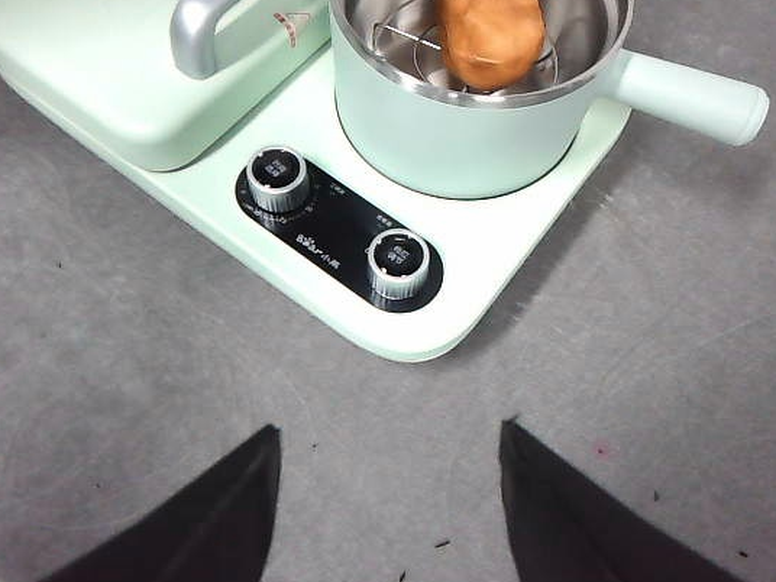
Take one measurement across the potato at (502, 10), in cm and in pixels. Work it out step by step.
Actual size: about 5.4 cm
Opposite edges: (437, 21), (540, 4)
Apparent size = sqrt((540 - 437)^2 + (21 - 4)^2) = 104 px
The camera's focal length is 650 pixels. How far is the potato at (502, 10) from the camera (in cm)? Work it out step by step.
Distance from the camera = focal length * actual size / apparent size = 650 * 5.4 / 104 = 33.8 cm
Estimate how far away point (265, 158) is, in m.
0.362
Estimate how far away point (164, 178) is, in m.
0.378
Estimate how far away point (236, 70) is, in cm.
37.3
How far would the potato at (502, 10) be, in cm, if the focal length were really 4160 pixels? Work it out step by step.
Distance from the camera = focal length * actual size / apparent size = 4160 * 5.4 / 104 = 216.0 cm
